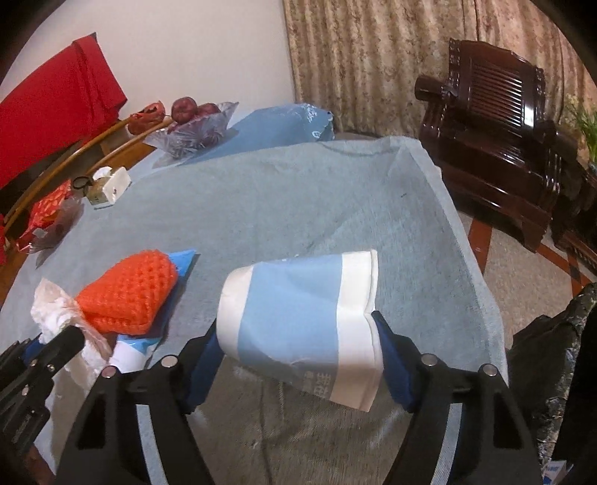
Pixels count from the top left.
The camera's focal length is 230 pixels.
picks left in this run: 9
> Is the spot located at (302,321) nearer the camera than the blue wrapper located at (183,261), or is it the reverse?
The spot located at (302,321).
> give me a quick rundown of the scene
A black gripper is holding a light blue and white item over a table covered with a grey-blue cloth. An orange textured item, some white plastic, a small tissue box and some round dark red items in clear plastic sit along the left side. Behind the table are a patterned curtain, a pale wall and a dark wooden armchair.
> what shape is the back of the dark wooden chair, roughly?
Roughly rectangular, with slats
> hey which is further back, point (459,116) or point (238,396)
Point (459,116).
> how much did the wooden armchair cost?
Can't tell from a photo
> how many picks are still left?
There are 9 picks left in this run.
